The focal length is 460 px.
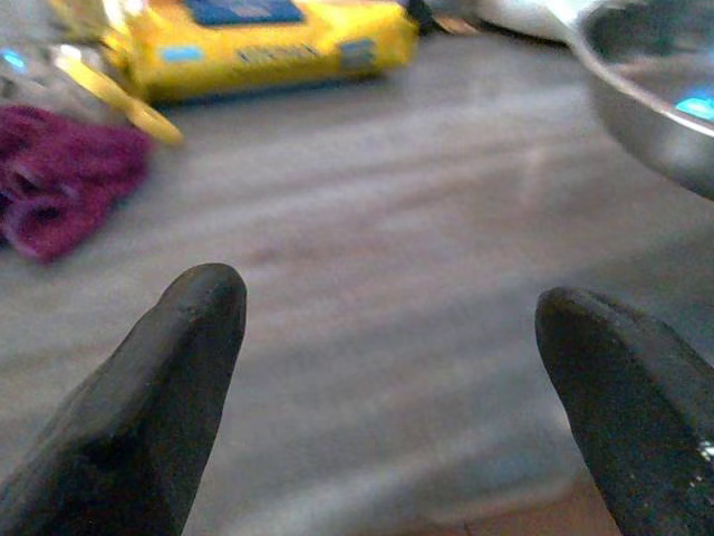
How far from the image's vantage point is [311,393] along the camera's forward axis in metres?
0.133

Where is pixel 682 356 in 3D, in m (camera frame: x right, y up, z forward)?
(0.048, -0.014, 0.068)

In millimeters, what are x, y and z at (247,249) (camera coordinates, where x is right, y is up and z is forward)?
(-47, 7, 190)

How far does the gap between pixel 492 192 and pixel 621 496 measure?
0.551ft

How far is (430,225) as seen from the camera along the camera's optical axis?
0.201 m

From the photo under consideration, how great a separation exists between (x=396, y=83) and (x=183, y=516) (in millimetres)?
340

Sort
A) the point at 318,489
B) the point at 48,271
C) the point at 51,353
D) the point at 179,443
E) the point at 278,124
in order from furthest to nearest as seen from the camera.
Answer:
the point at 278,124
the point at 48,271
the point at 51,353
the point at 318,489
the point at 179,443

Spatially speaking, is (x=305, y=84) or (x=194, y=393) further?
(x=305, y=84)

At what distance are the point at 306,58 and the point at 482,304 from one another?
0.883ft

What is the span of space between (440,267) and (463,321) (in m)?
0.029

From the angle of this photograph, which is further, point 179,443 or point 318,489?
point 318,489

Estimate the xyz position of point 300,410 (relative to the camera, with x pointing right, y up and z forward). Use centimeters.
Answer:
(-1.7, -4.1, 12.9)

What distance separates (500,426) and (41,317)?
15.8 cm

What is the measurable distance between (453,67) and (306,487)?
1.204 ft

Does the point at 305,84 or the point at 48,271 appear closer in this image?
the point at 48,271

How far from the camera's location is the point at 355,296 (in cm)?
16.5

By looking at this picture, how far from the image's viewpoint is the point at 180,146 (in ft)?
0.884

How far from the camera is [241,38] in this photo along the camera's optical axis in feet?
1.071

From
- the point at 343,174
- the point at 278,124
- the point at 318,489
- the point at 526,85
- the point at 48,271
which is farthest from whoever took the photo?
the point at 526,85

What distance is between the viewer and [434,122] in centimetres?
29.2

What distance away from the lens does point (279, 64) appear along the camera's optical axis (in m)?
0.343

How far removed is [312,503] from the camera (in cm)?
10.9

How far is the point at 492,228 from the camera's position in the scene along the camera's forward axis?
0.197m
